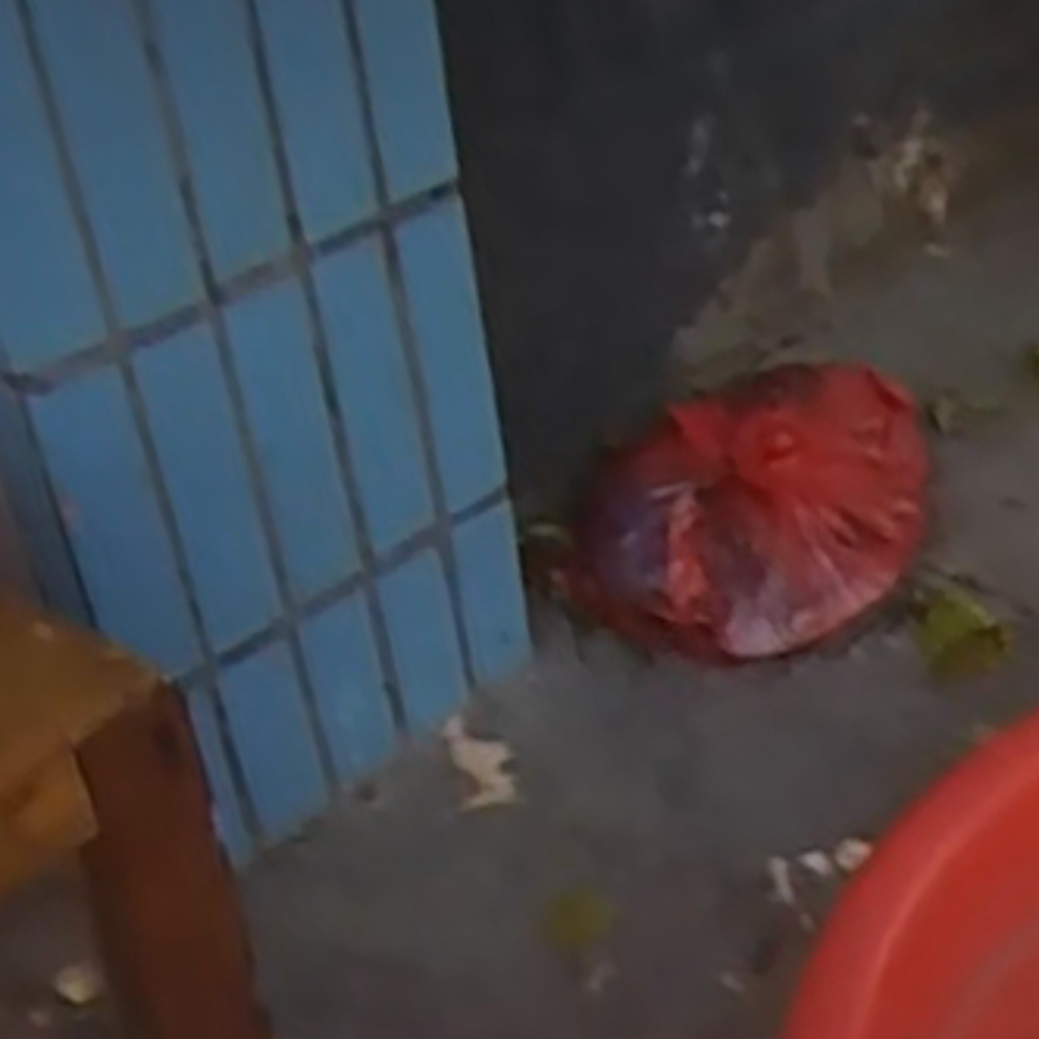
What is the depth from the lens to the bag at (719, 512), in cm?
124.8
